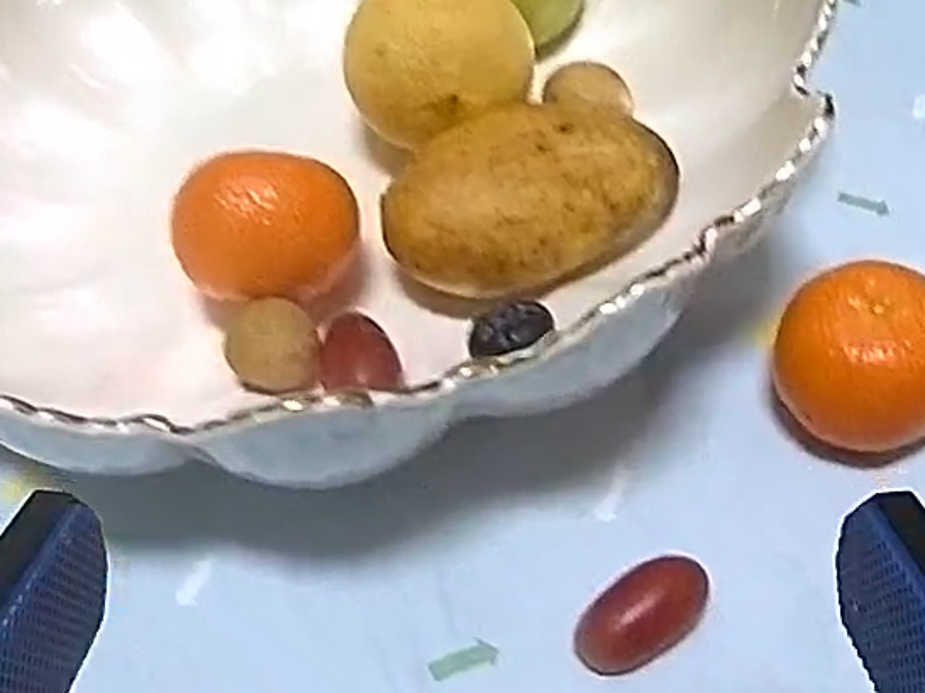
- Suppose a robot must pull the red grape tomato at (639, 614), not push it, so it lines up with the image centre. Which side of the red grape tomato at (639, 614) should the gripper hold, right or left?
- left
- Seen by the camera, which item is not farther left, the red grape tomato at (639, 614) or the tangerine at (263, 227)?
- the red grape tomato
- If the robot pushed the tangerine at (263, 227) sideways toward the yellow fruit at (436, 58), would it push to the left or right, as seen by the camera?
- right
